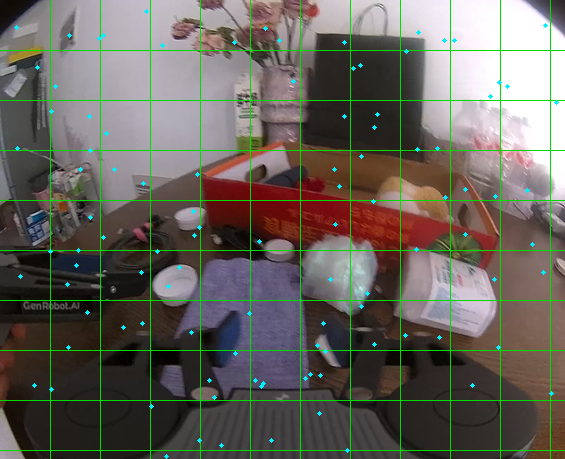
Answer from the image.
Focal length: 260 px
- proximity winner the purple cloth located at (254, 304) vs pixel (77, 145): purple cloth located at (254, 304)
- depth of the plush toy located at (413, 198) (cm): 29.8
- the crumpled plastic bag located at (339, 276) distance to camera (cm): 19.0
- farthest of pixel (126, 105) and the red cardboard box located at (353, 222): pixel (126, 105)
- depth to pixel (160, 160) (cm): 101.2
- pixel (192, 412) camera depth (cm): 4.7
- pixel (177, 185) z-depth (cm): 48.8
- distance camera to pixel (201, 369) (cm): 6.5
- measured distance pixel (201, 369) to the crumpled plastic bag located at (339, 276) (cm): 14.1
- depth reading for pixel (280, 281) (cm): 23.3
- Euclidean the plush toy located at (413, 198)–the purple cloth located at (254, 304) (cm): 23.5
